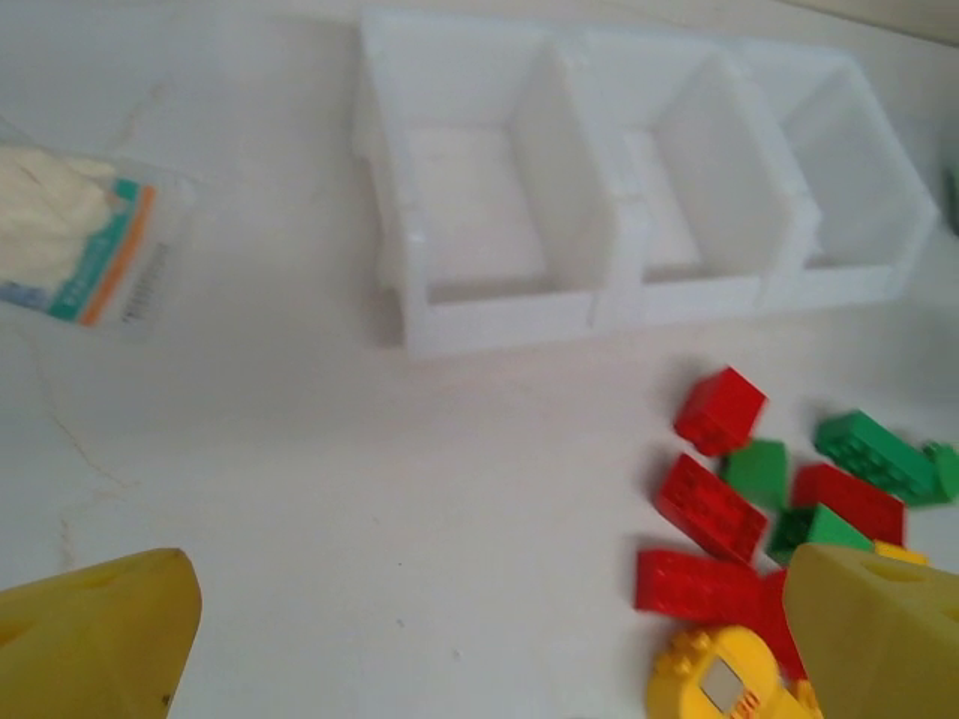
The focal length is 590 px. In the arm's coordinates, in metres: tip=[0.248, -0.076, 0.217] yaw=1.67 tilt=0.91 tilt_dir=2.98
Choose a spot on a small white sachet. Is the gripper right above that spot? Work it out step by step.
Small white sachet: at (75, 240)
Where the gripper would land: (352, 606)
Offset right in the picture ≈ -0.151 m
Offset up in the picture ≈ 0.168 m
Picture right, in the arm's axes = (cos(yaw), sin(yaw)) = (cos(1.67), sin(1.67)) = (-0.099, 0.995)
Picture up, in the arm's axes = (-sin(yaw), cos(yaw)) = (-0.995, -0.099)
Move = offset right * picture right + offset up * picture up = -0.151 * (-0.099, 0.995) + 0.168 * (-0.995, -0.099) = (-0.152, -0.167) m
New position = tip + move = (0.248, -0.076) + (-0.152, -0.167) = (0.096, -0.243) m
Distance to move = sqrt((-0.152)^2 + (-0.167)^2) = 0.226 m
Lined up (within 0.02 m)? 0.226 >= 0.02, so no
